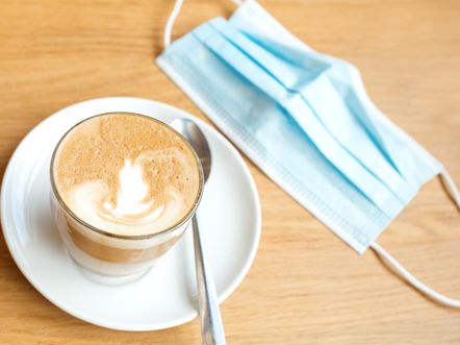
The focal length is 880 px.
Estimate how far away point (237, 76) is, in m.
0.662
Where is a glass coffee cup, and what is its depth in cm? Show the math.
Position in the image: (123, 194)
Opposite edges: (104, 281), (137, 115)
Apparent size = √((137 - 104)² + (281 - 115)²) = 169 px
Physical size ≈ 9.7 cm
Distance = focal length · physical size / apparent size = 880 · 9.7 / 169 = 50.5 cm
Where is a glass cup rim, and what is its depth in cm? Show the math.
Position in the image: (116, 235)
Opposite edges: (49, 174), (201, 193)
Apparent size = √((201 - 49)² + (193 - 174)²) = 153 px
Physical size ≈ 8.5 cm
Distance = focal length · physical size / apparent size = 880 · 8.5 / 153 = 48.9 cm
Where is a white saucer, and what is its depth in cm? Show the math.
Position in the image: (171, 271)
Opposite edges: (0, 211), (256, 248)
Apparent size = √((256 - 0)² + (248 - 211)²) = 259 px
Physical size ≈ 15.8 cm
Distance = focal length · physical size / apparent size = 880 · 15.8 / 259 = 53.7 cm
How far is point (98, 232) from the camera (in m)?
0.474
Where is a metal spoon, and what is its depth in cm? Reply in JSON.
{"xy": [201, 263], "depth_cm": 53.4}
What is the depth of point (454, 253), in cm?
61.3
